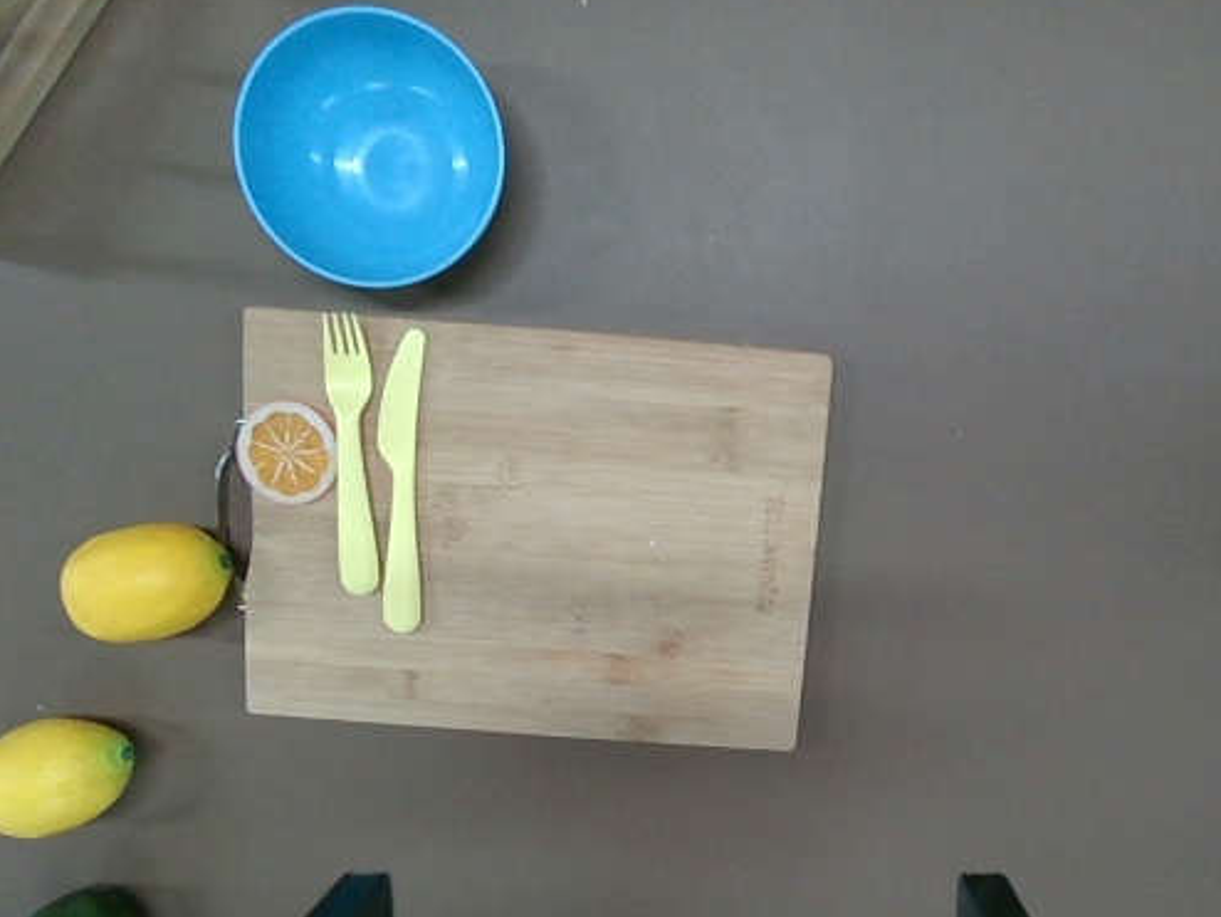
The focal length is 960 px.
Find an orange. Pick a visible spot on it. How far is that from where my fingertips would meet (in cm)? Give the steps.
Where the fingertips would meet: pixel (677, 894), depth ≈ 16.4 cm
Orange: pixel (287, 441), depth ≈ 53.7 cm
Forward = object depth − fingertip depth = 53.7 − 16.4 = 37.3 cm
Right of the fingertips ≈ -24.2 cm
Down from the fingertips ≈ -11.3 cm
Distance = √(forward² + right² + down²) = √(37.3² + (-24.2)² + (-11.3)²) = 45.9 cm
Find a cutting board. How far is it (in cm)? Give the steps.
Pixel: (621, 490)
Edge pixels: (252, 508), (814, 555)
Apparent size = √((814 − 252)² + (555 − 508)²) = 564 px
Physical size ≈ 32.4 cm
Depth = focal length × physical size ÷ apparent size = 960 × 32.4 ÷ 564 = 55.1 cm
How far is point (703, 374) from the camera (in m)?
0.542
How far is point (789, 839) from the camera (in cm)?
60.2
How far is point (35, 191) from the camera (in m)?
0.522
